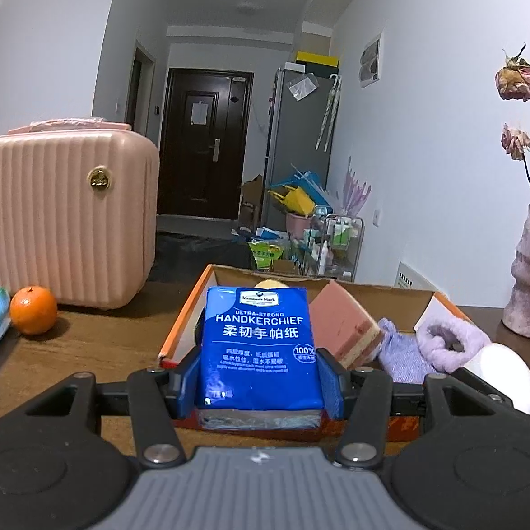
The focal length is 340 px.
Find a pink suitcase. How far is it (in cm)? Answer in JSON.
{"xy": [56, 202], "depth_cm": 35.3}
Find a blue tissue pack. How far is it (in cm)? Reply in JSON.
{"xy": [259, 370], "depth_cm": 13.3}
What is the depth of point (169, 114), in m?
4.191
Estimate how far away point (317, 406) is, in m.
0.123
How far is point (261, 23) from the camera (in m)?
3.379
